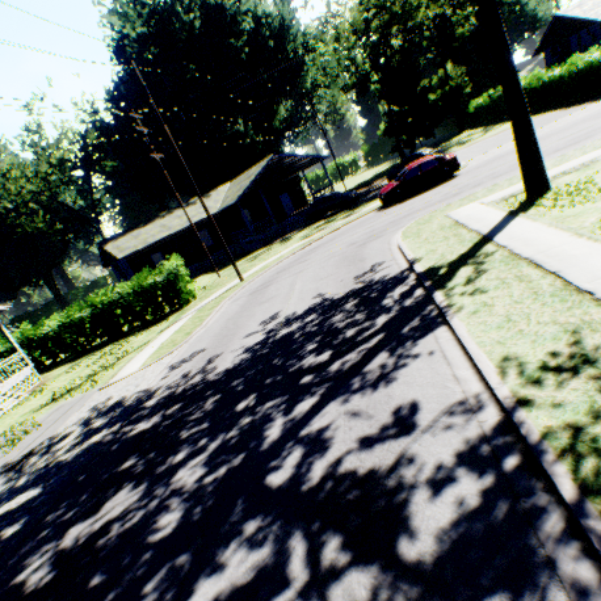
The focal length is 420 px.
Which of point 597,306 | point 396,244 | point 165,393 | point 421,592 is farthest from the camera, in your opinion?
point 396,244

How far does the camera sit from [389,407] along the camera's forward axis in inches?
259

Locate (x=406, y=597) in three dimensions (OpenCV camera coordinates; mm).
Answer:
(972, 2736, 3617)

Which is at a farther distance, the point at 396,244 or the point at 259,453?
the point at 396,244

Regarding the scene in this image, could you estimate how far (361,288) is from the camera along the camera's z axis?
13314mm

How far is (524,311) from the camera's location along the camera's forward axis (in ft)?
24.2

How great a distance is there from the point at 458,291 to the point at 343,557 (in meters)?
6.62

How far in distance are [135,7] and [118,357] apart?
42912 millimetres

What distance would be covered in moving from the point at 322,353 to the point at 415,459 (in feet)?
15.4

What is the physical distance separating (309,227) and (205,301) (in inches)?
588

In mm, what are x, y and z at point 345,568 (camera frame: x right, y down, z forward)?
(476, 2821, 4150)

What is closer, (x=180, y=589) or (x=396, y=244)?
(x=180, y=589)

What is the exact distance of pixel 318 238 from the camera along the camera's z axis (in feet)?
88.8

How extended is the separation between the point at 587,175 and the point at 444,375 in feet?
36.6

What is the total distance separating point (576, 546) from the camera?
11.3 ft

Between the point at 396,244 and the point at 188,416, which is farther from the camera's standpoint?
the point at 396,244

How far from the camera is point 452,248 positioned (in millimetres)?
12604

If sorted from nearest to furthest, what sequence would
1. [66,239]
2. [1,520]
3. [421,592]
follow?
[421,592], [1,520], [66,239]

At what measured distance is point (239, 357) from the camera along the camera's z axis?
12118 millimetres

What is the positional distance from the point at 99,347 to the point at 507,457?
87.3 feet

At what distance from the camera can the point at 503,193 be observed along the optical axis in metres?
16.2

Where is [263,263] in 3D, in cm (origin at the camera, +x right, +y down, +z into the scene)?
(-246, -232, 2783)

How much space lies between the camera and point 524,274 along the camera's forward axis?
876 cm
